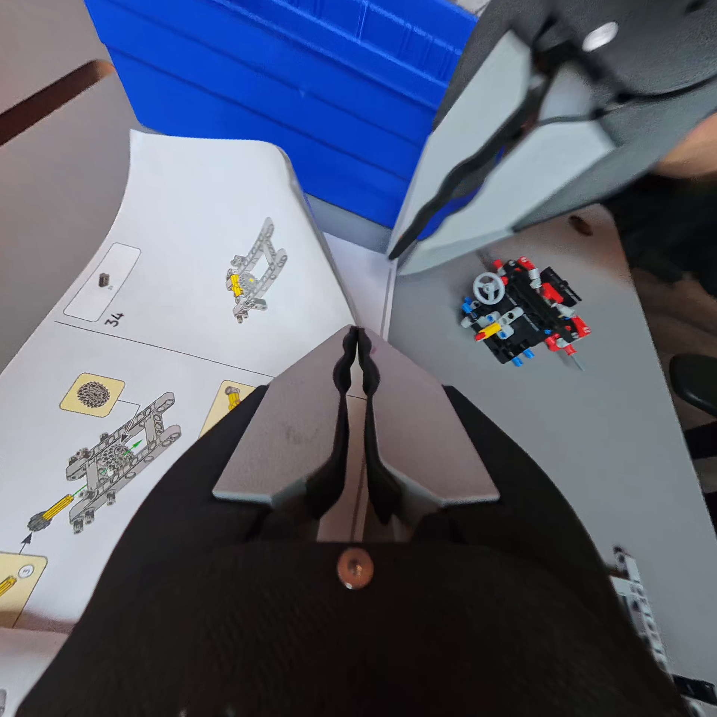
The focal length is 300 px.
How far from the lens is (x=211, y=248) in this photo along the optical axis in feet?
0.695

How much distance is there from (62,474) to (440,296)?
0.860 feet

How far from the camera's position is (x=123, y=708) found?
0.122 feet

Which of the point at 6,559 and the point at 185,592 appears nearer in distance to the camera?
the point at 185,592

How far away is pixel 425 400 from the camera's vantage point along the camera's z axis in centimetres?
9.0

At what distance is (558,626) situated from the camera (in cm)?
4.4

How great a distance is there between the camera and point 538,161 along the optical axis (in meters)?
0.124

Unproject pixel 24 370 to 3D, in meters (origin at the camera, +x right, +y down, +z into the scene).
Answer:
(-0.167, 0.006, 0.151)

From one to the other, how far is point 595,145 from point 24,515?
0.900 ft

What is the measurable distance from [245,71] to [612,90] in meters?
0.206

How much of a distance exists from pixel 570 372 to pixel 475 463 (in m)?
0.252

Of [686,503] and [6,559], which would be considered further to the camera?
[686,503]

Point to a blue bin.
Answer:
(295, 77)

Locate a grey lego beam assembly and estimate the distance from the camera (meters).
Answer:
(636, 605), 0.184 meters

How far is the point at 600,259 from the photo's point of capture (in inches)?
14.35

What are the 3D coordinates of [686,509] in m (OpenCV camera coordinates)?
(0.257, 0.119, 0.236)

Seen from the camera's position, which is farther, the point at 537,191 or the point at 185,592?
the point at 537,191

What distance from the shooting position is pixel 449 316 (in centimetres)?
25.3

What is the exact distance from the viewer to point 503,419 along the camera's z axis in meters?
0.224
